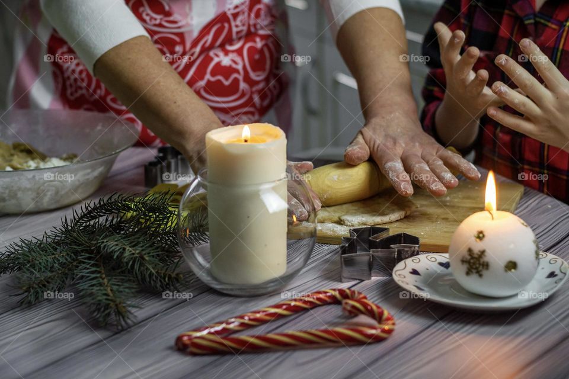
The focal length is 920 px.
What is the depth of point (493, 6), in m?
1.245
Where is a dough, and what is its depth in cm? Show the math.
Location: (368, 211)
Edges: (317, 218), (414, 204)
Apparent size = sqrt((414 - 317)^2 + (218 - 204)^2) = 98 px
Real size ≈ 10.5 cm
Depth = focal length * real size / apparent size = 920 * 10.5 / 98 = 98.6 cm
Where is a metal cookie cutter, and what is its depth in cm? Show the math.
Location: (374, 252)
Edges: (340, 261), (418, 240)
Apparent size = sqrt((418 - 340)^2 + (261 - 240)^2) = 81 px
Real size ≈ 7.4 cm
Depth = focal length * real size / apparent size = 920 * 7.4 / 81 = 84.0 cm
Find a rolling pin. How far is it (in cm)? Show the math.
Location: (349, 182)
Edges: (311, 186), (459, 153)
Apparent size = sqrt((459 - 311)^2 + (186 - 153)^2) = 152 px
Real size ≈ 16.7 cm
Depth = focal length * real size / apparent size = 920 * 16.7 / 152 = 101.1 cm
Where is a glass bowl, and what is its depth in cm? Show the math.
Location: (245, 234)
Edges: (179, 230), (315, 238)
Apparent size = sqrt((315 - 179)^2 + (238 - 230)^2) = 136 px
Real size ≈ 11.7 cm
Depth = focal length * real size / apparent size = 920 * 11.7 / 136 = 79.1 cm
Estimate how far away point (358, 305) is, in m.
0.760
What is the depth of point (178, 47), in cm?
129.2
